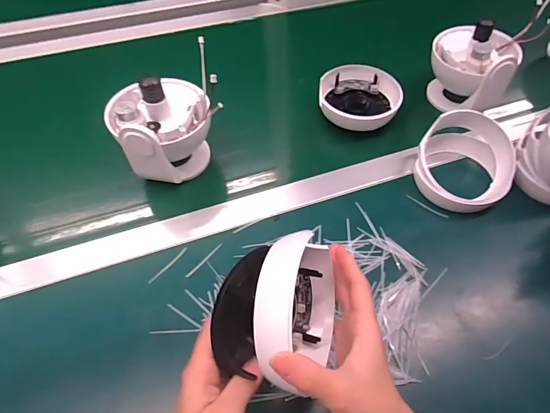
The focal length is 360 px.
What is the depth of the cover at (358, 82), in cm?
53.1
